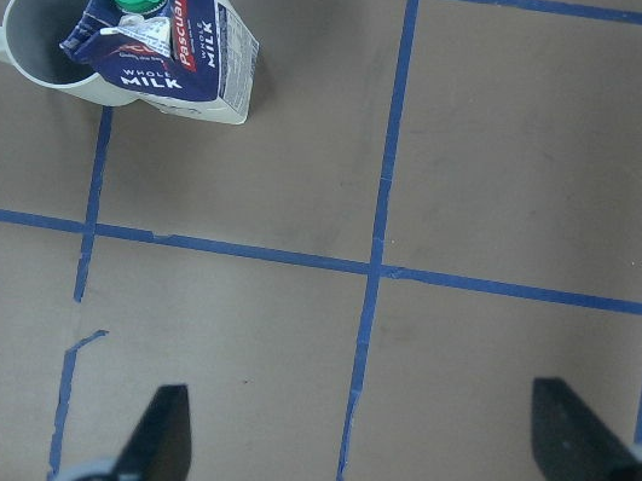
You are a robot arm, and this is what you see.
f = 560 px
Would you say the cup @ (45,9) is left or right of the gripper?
left
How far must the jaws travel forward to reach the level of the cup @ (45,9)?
27.2 cm
